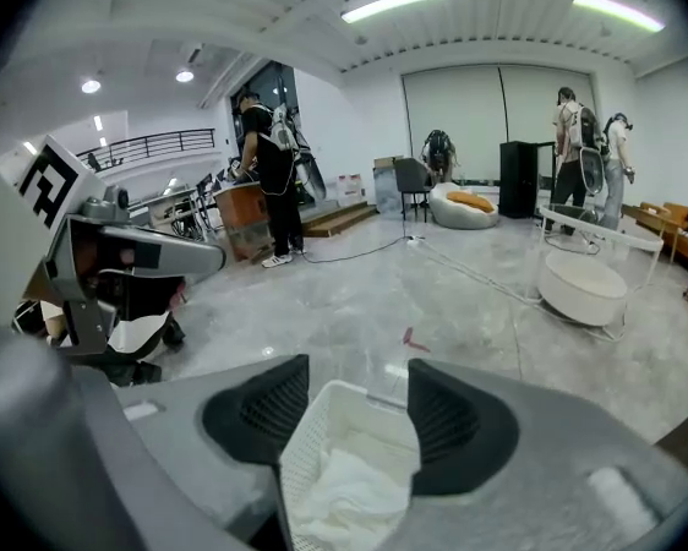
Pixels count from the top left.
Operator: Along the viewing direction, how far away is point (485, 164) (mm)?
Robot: 2425 mm
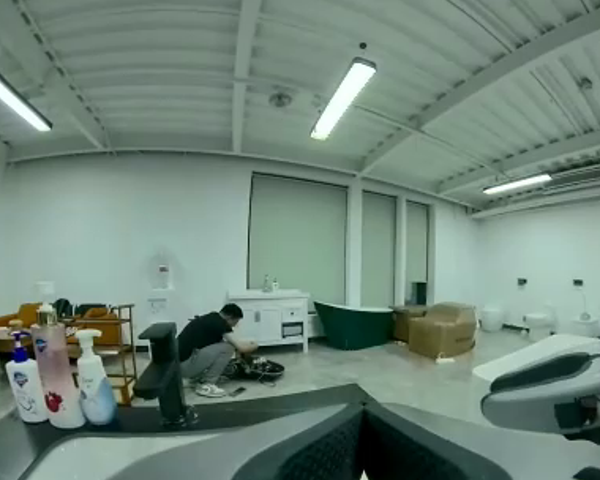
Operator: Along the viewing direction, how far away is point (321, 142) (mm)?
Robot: 3483 mm
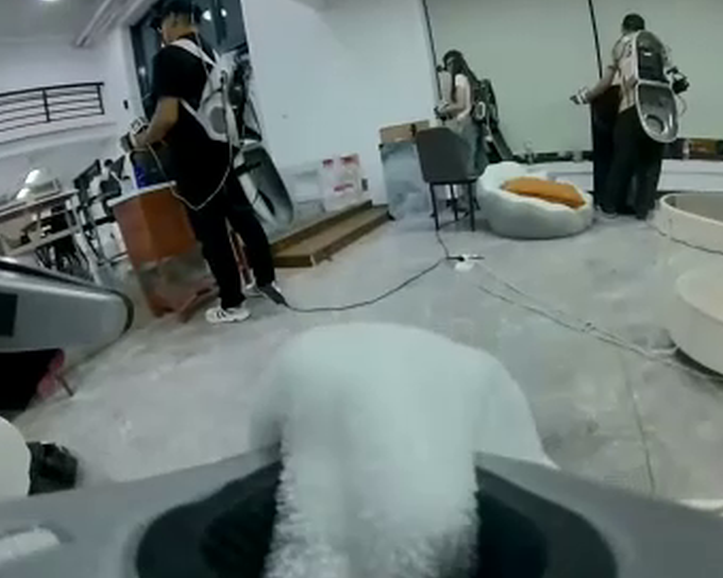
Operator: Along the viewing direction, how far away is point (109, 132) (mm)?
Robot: 6002 mm
